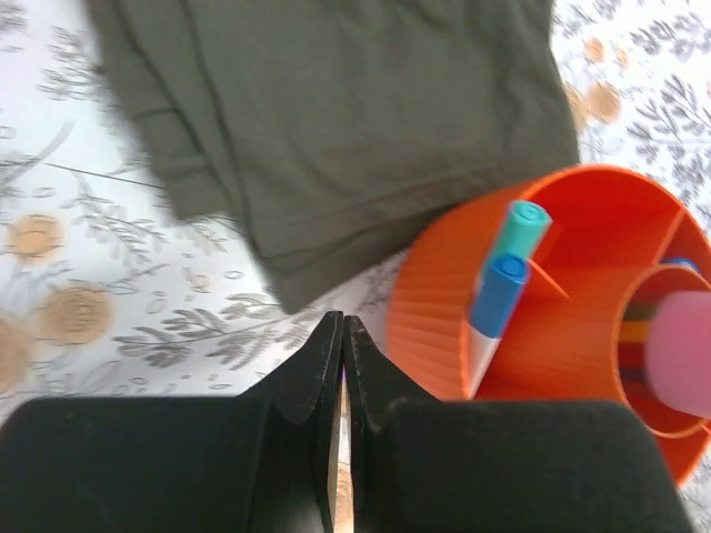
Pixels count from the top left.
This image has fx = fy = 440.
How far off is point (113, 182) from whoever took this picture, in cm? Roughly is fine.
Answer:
20 cm
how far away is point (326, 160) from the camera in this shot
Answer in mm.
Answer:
212 mm
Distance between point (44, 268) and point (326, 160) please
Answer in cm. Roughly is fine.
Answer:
14 cm
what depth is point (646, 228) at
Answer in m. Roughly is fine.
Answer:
0.20 m
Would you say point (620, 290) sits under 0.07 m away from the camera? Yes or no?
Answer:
no
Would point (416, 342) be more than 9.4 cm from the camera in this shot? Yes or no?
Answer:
yes
